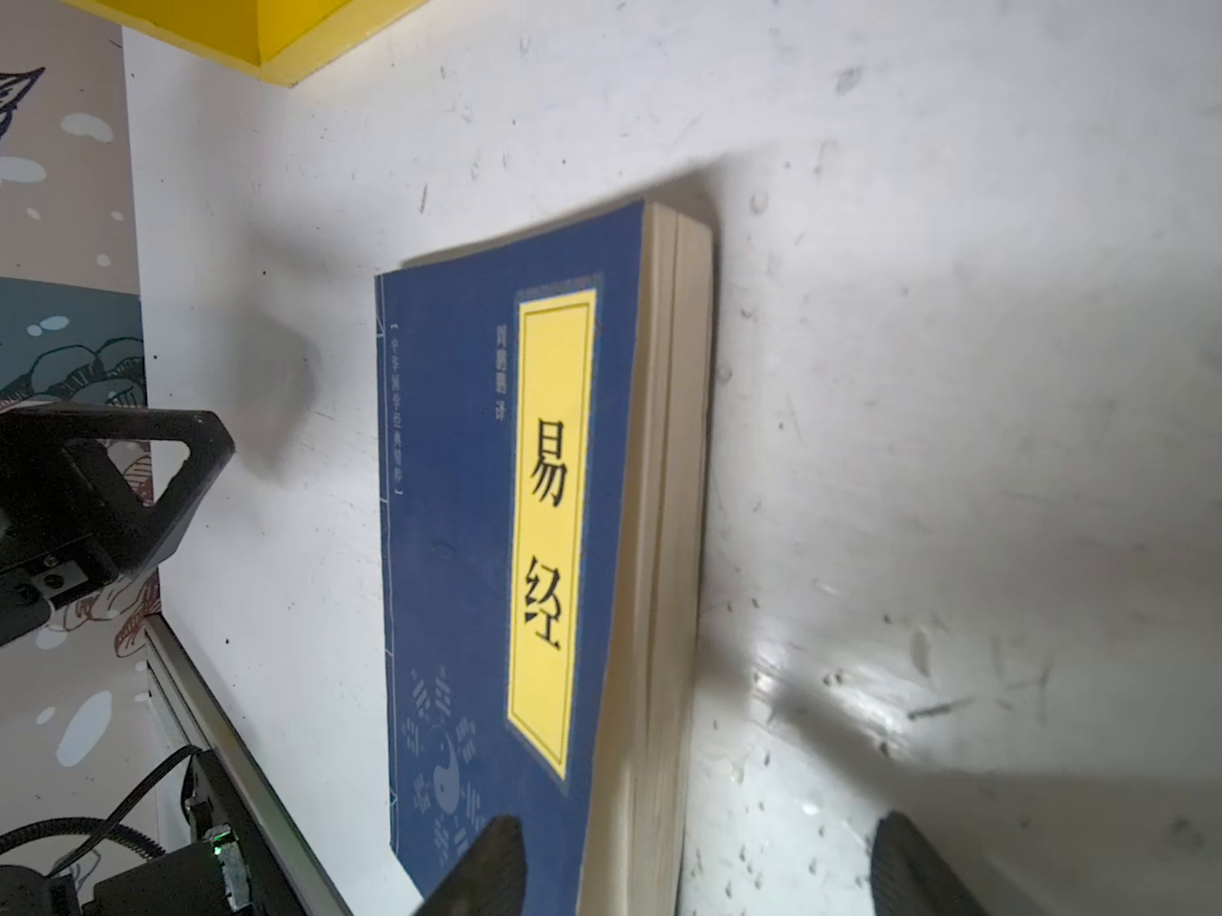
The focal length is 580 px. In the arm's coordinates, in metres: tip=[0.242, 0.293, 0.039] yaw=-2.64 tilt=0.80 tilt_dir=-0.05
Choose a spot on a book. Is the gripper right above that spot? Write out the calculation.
Book: pixel (543, 336)
Where the gripper would land: (781, 775)
Gap right in the picture ≈ -0.044 m
Gap up in the picture ≈ 0.081 m
Picture right, in the arm's axes = (cos(yaw), sin(yaw)) = (cos(-2.64), sin(-2.64)) = (-0.877, -0.481)
Picture up, in the arm's axes = (-sin(yaw), cos(yaw)) = (0.481, -0.877)
Move = gap right × picture right + gap up × picture up = -0.044 × (-0.877, -0.481) + 0.081 × (0.481, -0.877) = (0.078, -0.050) m
New position = tip + move = (0.242, 0.293) + (0.078, -0.050) = (0.320, 0.243) m
Distance to move = √(0.078² + (-0.050)²) = 0.093 m
Lined up (within 0.02 m)? 0.093 ≥ 0.02, so no
